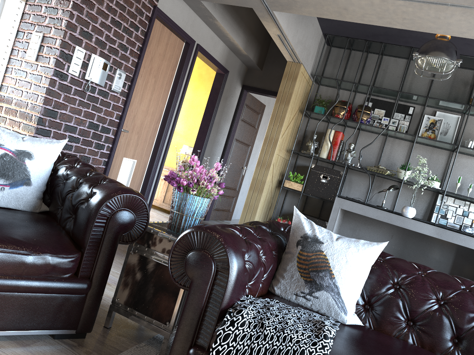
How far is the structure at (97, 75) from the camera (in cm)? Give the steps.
Endpoints: (98, 56), (87, 92)
Actual size ≈ 37.7 cm
Size in the image = √((98 - 87)² + (92 - 56)²) = 38 px
Focal length ≈ 410 px
Distance from the camera = focal length · actual size / size in the image = 410 · 37.7 / 38 = 406.8 cm
